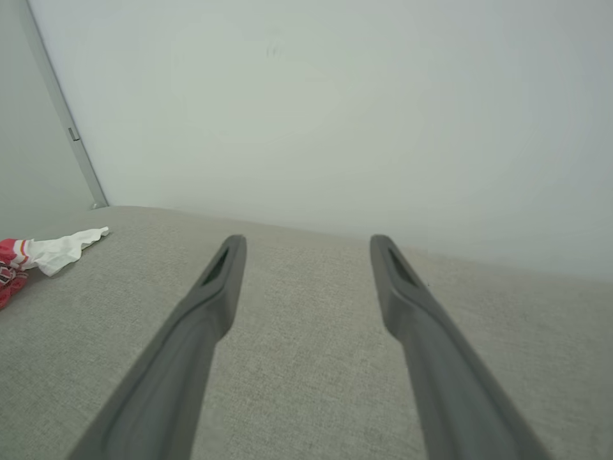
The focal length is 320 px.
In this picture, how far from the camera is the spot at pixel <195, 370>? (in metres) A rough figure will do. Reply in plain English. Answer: Somewhere near 0.07 m.
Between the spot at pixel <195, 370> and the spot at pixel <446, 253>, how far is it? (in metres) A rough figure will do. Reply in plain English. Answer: Approximately 0.57 m.
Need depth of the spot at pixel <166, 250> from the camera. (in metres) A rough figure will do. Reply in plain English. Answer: About 0.44 m.
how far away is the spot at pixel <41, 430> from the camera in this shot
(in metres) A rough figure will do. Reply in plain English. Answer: Roughly 0.22 m.
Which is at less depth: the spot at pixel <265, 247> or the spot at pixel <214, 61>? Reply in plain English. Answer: I'd say the spot at pixel <265, 247>.
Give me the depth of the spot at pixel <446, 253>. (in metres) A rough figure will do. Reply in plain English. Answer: The depth is 0.57 m.
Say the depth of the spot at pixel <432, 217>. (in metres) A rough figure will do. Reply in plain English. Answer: It's roughly 0.55 m from the lens.
